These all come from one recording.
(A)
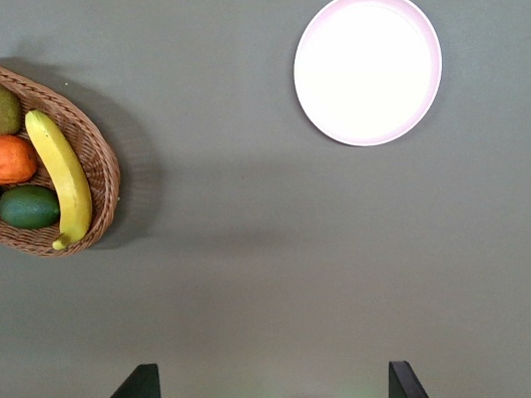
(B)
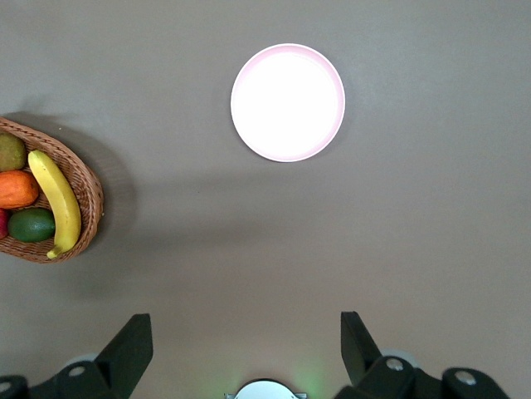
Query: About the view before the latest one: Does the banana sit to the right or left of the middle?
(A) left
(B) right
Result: A
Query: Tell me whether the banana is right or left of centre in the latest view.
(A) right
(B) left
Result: B
